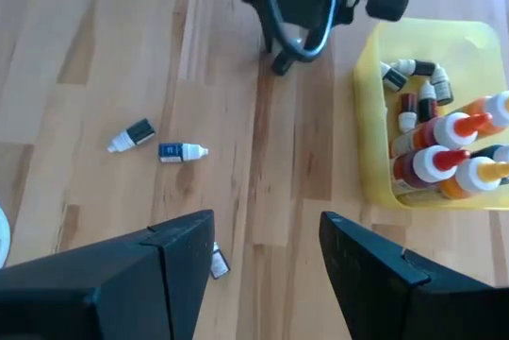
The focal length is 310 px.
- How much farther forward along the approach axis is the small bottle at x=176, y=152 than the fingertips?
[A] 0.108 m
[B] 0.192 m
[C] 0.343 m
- [B] 0.192 m
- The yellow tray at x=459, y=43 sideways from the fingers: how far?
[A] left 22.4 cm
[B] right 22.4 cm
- [B] right 22.4 cm
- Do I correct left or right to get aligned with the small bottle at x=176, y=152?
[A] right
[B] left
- [B] left
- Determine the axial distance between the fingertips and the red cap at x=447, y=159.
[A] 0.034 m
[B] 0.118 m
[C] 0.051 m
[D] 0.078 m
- [B] 0.118 m
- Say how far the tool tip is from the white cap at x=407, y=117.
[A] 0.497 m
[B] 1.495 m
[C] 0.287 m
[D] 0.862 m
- [C] 0.287 m
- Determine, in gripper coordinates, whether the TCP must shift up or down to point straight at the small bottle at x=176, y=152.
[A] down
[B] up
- [A] down
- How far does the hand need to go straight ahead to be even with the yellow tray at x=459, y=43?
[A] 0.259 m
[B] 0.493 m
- [A] 0.259 m
